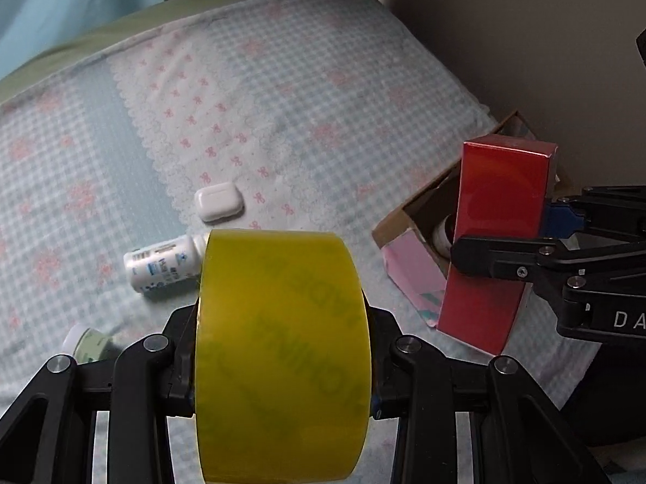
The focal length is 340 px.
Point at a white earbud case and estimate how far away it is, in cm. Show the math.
Location: (219, 202)
Endpoints: (196, 209), (242, 196)
Size in pixels = √((242 − 196)² + (209 − 196)²) = 48 px
Real size ≈ 6.0 cm
Distance from the camera = focal length × real size ÷ size in pixels = 340 × 6.0 ÷ 48 = 42.5 cm
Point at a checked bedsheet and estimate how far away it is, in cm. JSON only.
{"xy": [28, 190], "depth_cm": 38.7}
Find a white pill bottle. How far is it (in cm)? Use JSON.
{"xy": [161, 264], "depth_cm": 34.5}
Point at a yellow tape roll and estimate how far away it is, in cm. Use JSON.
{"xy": [281, 353], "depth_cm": 7.1}
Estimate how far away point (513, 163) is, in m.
0.12
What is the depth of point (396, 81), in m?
0.55
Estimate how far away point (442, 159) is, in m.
0.50
